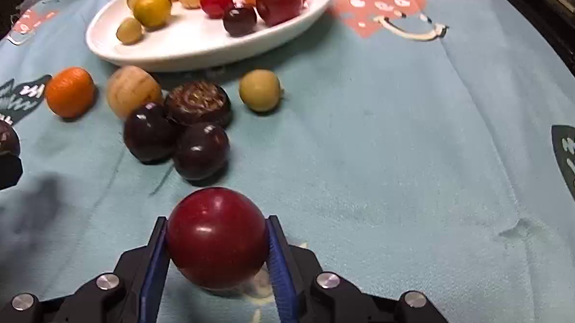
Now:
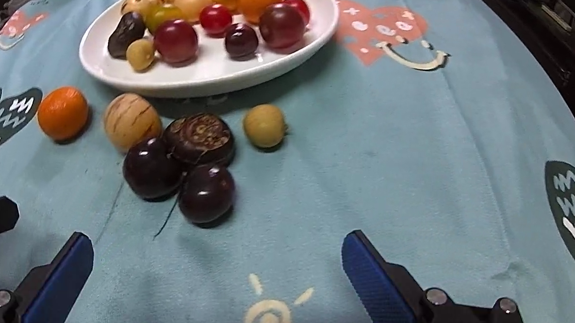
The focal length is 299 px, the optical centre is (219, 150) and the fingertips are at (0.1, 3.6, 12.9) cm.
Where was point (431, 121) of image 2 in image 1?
[429, 84]
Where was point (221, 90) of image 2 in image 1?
[218, 61]
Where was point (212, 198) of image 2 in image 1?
[206, 154]
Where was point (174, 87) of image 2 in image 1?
[171, 58]
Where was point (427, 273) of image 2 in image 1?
[428, 228]
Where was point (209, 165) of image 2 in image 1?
[204, 124]
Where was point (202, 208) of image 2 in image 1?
[195, 165]
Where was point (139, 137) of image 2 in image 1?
[138, 104]
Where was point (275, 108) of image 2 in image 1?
[270, 73]
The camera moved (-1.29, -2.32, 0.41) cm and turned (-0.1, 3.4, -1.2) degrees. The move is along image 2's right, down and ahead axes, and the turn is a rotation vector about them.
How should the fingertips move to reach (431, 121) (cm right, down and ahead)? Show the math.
Same point in image 1: (429, 84)
Lens distortion: too large to triangulate
Depth ≈ 17.9 cm
Right of the camera ≈ 15.6 cm
Down from the camera ≈ -2.1 cm
From the fingertips = (right, down, depth) - fingertips = (15.6, -2.1, 17.9) - (0.1, 3.6, 12.9) = (15.5, -5.7, 5.0) cm
Would the fingertips close on that exact spot? no
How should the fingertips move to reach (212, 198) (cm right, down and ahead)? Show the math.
Same point in image 1: (206, 154)
Lens distortion: small
Without the rotation = (206, 154) rotated by (0.1, -3.4, 1.2) degrees = (188, 153)
Shift in y = 153 - 198 = -45 px
Pixels from centre = 153 - 150 = 3 px
Depth = (focal length * move down - pixels from centre * move ahead) / shift = (299 * (-2.32) - 3 * 0.41) / (-45) = (-693.68 - 1.23) / (-45) = -694.91 / (-45) = 15.4 cm
Right of the camera = (x - centre x) * depth / focal length = (212 - 219) * 15.4 / 299 = -0.4 cm
Down from the camera = (y - centre y) * depth / focal length = (198 - 150) * 15.4 / 299 = 2.5 cm
From the fingertips = (right, down, depth) - fingertips = (-0.4, 2.5, 15.4) - (0.1, 3.6, 12.9) = (-0.5, -1.1, 2.5) cm
Would the fingertips close on that exact spot? no
